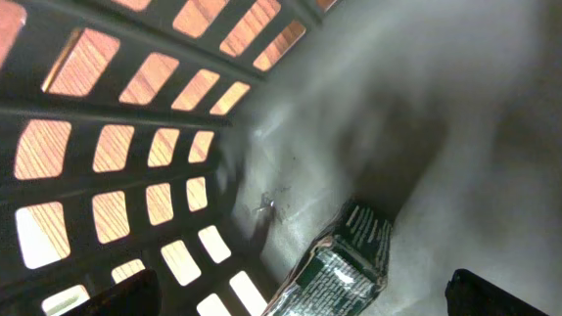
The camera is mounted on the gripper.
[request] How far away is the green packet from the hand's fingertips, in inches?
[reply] 0.6 in.
